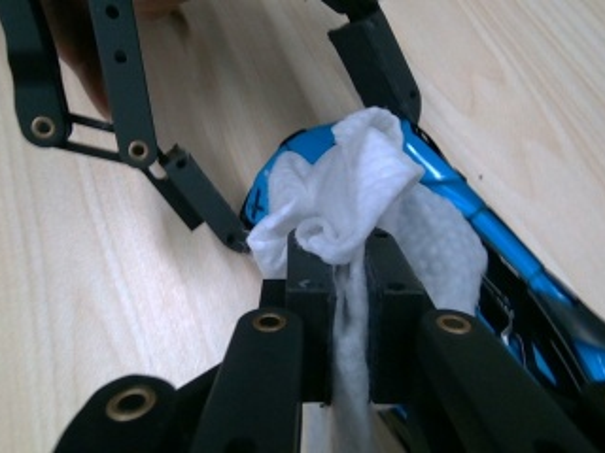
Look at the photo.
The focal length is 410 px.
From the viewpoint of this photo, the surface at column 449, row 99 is 0.173m away.
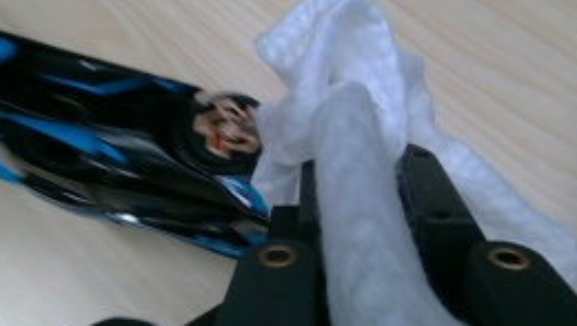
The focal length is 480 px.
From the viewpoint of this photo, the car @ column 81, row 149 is 0.138m away.
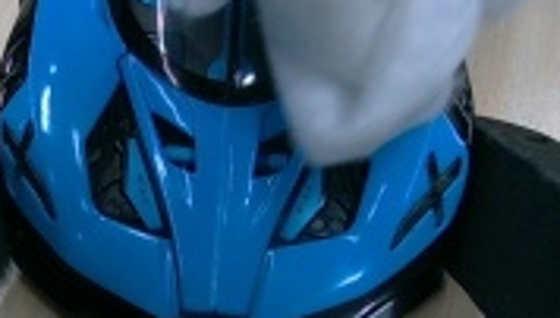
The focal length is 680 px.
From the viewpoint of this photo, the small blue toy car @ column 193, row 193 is 0.079m away.
